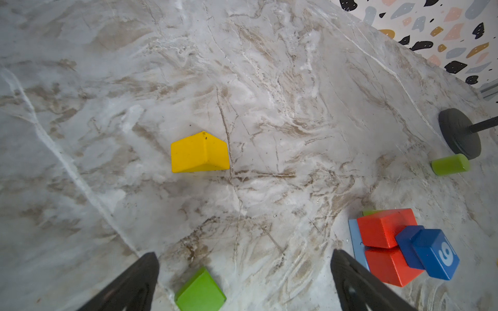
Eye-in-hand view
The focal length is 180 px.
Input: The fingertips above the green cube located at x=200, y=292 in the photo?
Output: yes
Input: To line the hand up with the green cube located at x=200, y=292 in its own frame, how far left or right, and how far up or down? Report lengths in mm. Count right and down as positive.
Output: -35, 61
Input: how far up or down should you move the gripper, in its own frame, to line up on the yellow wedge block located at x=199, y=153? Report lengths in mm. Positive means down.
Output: -24
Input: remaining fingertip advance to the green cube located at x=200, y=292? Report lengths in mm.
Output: 21
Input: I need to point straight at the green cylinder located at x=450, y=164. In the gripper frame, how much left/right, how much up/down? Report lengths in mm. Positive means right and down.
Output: 363, 50
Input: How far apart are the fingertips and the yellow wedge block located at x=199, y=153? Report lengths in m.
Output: 0.097
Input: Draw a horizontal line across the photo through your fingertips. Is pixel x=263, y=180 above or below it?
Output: above
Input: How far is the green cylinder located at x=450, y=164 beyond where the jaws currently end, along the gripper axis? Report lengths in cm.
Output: 20.9
